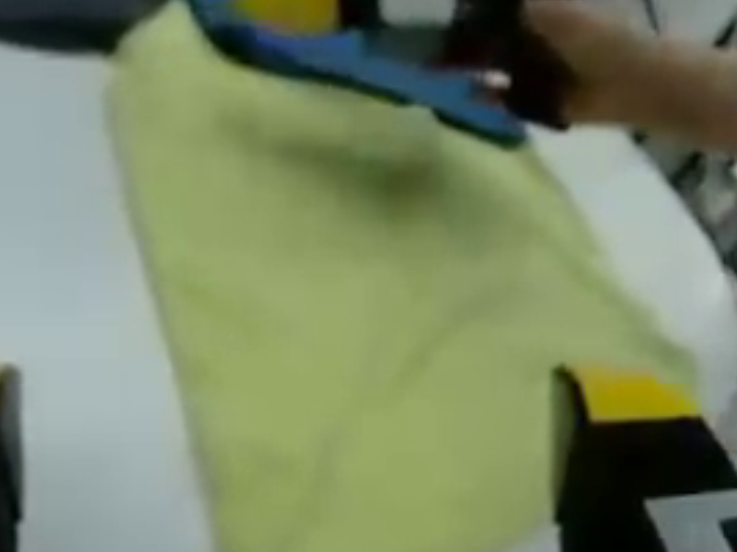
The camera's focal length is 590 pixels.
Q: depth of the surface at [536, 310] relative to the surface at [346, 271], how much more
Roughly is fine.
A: 8 centimetres
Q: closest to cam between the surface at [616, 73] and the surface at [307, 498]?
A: the surface at [307, 498]
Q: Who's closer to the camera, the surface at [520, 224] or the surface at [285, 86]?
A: the surface at [285, 86]
